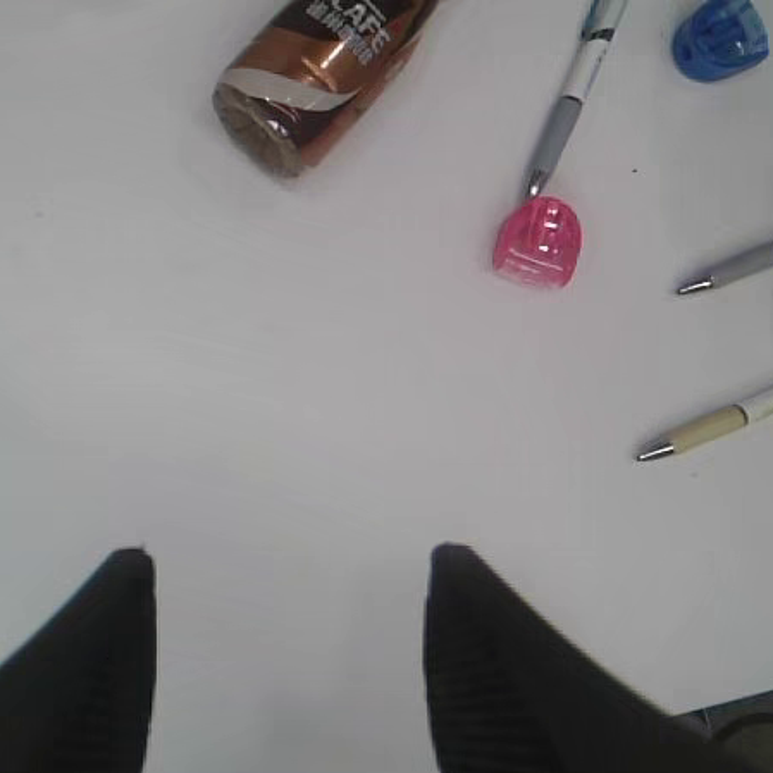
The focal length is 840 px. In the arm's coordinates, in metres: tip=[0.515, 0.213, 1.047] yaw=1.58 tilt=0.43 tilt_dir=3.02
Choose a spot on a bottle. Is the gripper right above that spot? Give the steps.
Bottle: at (317, 68)
Where the gripper would land: (246, 486)
Gap right in the picture ≈ 0.027 m
Gap up in the picture ≈ 0.179 m
Picture right, in the arm's axes = (cos(yaw), sin(yaw)) = (cos(1.58), sin(1.58)) = (-0.009, 1.000)
Picture up, in the arm's axes = (-sin(yaw), cos(yaw)) = (-1.000, -0.009)
Move = gap right × picture right + gap up × picture up = 0.027 × (-0.009, 1.000) + 0.179 × (-1.000, -0.009) = (-0.179, 0.025) m
Goal = tip + move = (0.515, 0.213) + (-0.179, 0.025) = (0.336, 0.238) m
Length of the move = √((-0.179)² + 0.025²) = 0.181 m
Lined up (within 0.02 m)? 0.181 ≥ 0.02, so no
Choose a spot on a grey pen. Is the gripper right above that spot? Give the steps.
Grey pen: at (551, 138)
Where the gripper would land: (246, 486)
Gap right in the picture ≈ 0.146 m
Gap up in the picture ≈ 0.170 m
Picture right, in the arm's axes = (cos(yaw), sin(yaw)) = (cos(1.58), sin(1.58)) = (-0.009, 1.000)
Picture up, in the arm's axes = (-sin(yaw), cos(yaw)) = (-1.000, -0.009)
Move = gap right × picture right + gap up × picture up = 0.146 × (-0.009, 1.000) + 0.170 × (-1.000, -0.009) = (-0.171, 0.144) m
Goal = tip + move = (0.515, 0.213) + (-0.171, 0.144) = (0.344, 0.357) m
Length of the move = √((-0.171)² + 0.144²) = 0.224 m
Lined up (within 0.02 m)? 0.224 ≥ 0.02, so no
